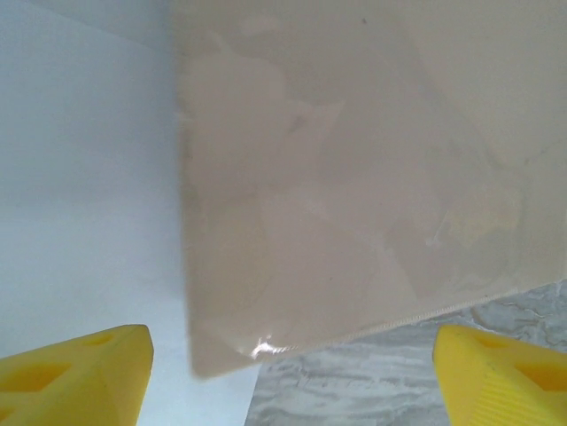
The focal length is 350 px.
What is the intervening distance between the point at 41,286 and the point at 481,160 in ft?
0.71

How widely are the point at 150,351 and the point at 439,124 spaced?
0.16 meters

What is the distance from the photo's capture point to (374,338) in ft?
0.62

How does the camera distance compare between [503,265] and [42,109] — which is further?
[503,265]

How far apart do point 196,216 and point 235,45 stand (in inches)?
2.82

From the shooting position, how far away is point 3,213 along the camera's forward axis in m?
0.13

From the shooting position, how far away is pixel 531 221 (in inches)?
8.10

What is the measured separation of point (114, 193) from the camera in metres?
0.14

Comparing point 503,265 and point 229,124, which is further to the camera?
point 503,265

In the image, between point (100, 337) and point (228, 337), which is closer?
point (100, 337)

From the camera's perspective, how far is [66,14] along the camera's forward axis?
0.12 m

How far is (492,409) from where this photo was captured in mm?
68

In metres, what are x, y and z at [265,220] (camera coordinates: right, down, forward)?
(-0.010, 0.003, 0.158)

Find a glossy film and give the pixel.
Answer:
(310, 223)

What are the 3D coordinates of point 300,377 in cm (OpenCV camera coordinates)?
(0.7, 8.6, 18.1)

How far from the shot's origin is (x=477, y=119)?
0.18 meters

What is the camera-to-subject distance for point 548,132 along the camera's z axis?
0.20 meters

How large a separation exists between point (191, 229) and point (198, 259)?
1.4 cm
